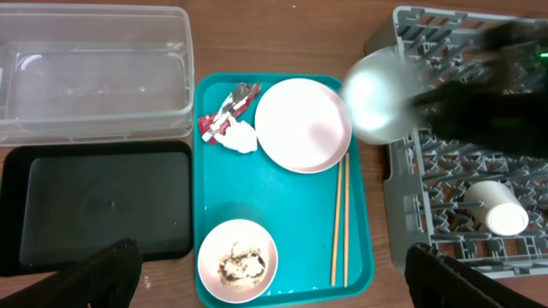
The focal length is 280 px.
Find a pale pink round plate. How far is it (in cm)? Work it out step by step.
Pixel: (303, 127)
Edge pixels: (303, 79), (303, 173)
Span in the image = 173 - 79 = 94 px
True span ≈ 18.4 cm
Distance from the camera = focal length · true span / span in the image = 280 · 18.4 / 94 = 54.8 cm
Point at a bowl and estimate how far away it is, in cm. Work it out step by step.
Pixel: (242, 231)
Edge pixels: (208, 290), (266, 232)
Span in the image = √((266 - 208)² + (290 - 232)²) = 82 px
True span ≈ 12.0 cm
Distance from the camera = focal length · true span / span in the image = 280 · 12.0 / 82 = 41.0 cm
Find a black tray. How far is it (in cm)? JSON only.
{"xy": [90, 195], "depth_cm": 44.8}
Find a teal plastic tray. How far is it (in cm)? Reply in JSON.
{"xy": [246, 188], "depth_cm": 49.4}
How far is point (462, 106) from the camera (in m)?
0.294
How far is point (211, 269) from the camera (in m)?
0.427
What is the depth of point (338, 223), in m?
0.507
